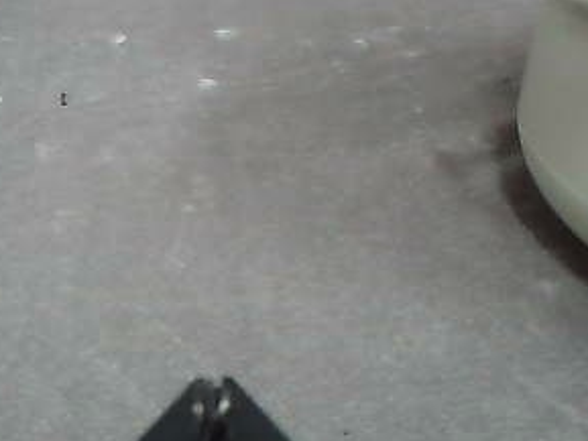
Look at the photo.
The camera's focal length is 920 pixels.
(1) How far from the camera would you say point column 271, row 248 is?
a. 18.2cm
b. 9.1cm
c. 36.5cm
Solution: c.
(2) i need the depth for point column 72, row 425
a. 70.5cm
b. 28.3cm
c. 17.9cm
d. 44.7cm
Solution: b.
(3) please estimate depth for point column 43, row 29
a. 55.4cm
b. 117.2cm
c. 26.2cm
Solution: a.
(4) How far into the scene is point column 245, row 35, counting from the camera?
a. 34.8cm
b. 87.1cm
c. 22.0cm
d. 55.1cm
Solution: d.
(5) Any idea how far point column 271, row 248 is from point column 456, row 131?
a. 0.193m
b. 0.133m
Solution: b.
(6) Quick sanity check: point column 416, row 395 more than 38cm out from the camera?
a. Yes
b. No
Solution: b.
